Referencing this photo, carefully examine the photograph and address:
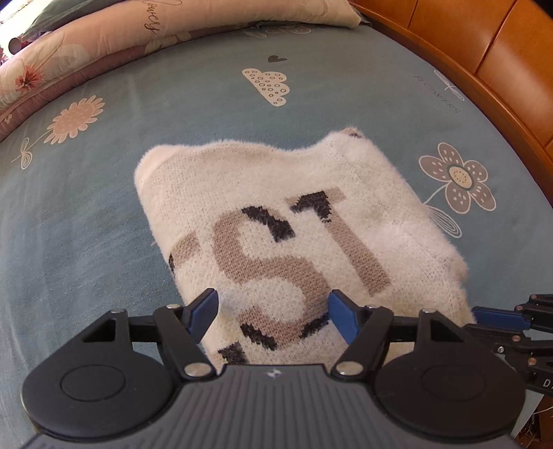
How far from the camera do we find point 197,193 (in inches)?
7.82

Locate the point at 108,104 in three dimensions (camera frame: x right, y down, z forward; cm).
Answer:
(-31.3, -24.4, 36.8)

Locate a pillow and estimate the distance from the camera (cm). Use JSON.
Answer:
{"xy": [241, 13], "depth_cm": 44.3}

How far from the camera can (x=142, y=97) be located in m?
0.373

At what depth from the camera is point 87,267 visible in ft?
0.770

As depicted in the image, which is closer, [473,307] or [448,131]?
[473,307]

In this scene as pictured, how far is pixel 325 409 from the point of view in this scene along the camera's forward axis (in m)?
0.048

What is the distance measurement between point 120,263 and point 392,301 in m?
0.259

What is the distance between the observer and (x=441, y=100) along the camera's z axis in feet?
1.404

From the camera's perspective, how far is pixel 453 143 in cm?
36.4

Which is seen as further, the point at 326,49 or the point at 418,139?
the point at 326,49

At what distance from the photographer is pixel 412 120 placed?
379mm

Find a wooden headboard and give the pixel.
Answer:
(500, 69)

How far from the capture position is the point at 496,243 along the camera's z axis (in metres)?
0.275

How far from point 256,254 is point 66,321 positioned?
23.7 centimetres

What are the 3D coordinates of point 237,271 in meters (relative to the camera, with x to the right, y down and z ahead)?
(-0.023, 0.023, 0.158)

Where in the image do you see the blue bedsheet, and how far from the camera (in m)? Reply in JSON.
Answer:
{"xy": [86, 225], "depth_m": 0.258}

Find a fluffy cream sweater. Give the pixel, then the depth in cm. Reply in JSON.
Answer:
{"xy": [283, 221], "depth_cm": 17.8}

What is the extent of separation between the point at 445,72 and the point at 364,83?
339mm

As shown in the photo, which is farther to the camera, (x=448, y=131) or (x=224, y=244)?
(x=448, y=131)

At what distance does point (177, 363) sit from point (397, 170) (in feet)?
1.139
